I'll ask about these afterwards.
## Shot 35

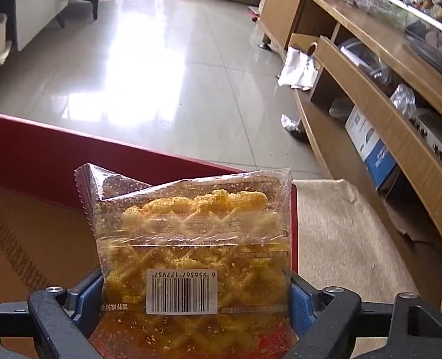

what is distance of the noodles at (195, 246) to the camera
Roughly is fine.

The camera is 12 centimeters from the noodles at (195, 246).

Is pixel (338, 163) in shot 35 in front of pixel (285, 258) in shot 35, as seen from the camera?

no

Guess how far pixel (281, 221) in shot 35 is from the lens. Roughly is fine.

That's 12 centimeters.

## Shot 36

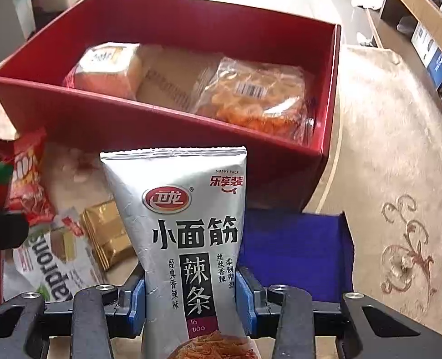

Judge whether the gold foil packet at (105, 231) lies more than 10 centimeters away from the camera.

yes

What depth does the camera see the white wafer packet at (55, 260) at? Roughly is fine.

It's about 20 centimeters away.

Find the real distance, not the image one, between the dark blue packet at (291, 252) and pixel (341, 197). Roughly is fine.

About 7 centimeters, straight-line.

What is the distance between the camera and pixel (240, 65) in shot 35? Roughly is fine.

About 127 centimeters from the camera.

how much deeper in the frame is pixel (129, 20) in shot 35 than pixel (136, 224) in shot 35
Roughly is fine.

Looks like 135 centimeters.

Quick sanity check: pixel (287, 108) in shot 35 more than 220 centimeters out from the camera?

no

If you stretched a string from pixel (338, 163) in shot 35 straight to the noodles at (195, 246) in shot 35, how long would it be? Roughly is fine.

Estimated: 61 centimeters.

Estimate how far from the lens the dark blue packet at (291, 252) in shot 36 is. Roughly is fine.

It's roughly 22 centimeters from the lens.

